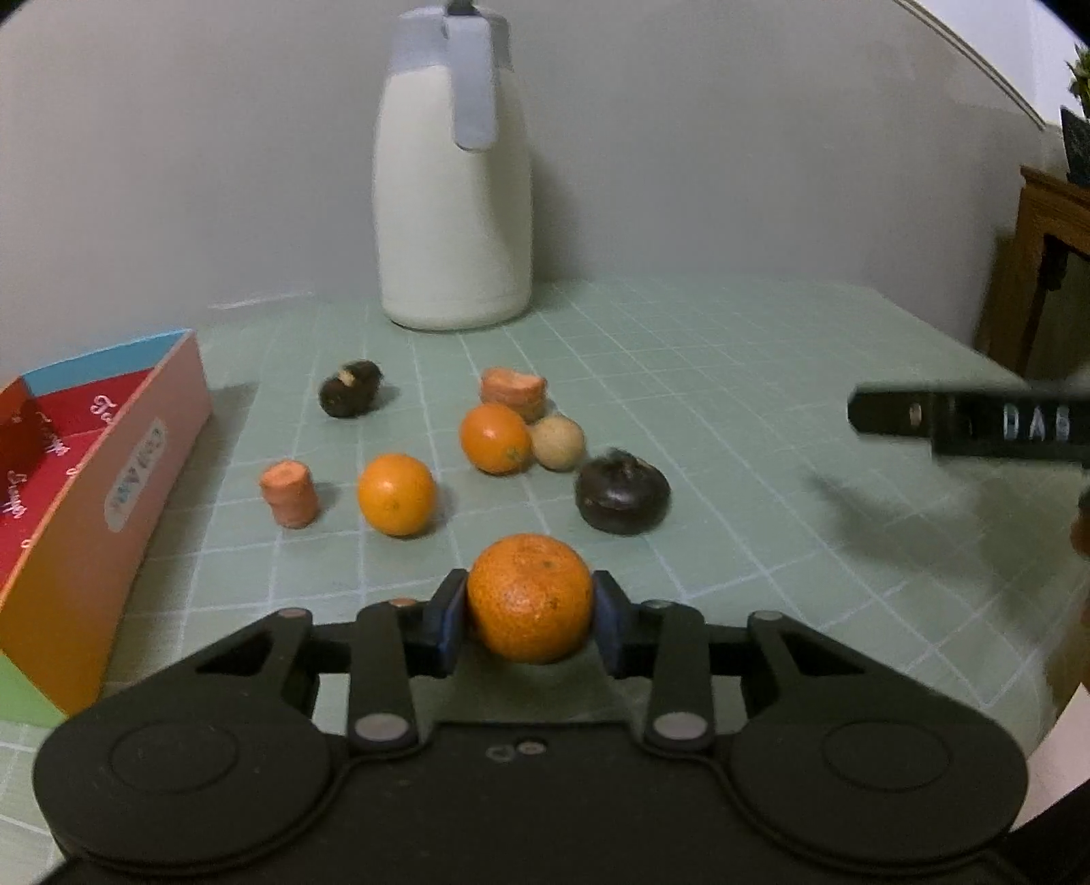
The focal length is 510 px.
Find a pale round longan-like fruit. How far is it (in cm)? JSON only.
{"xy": [557, 443], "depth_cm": 22.4}
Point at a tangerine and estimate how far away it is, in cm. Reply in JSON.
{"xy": [530, 598], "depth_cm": 12.0}
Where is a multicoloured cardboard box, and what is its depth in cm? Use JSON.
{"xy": [137, 463], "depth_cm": 17.9}
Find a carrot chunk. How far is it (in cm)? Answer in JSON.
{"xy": [290, 493], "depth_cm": 19.2}
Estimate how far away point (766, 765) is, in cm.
4.9
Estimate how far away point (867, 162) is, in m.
0.526
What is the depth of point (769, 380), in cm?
32.5
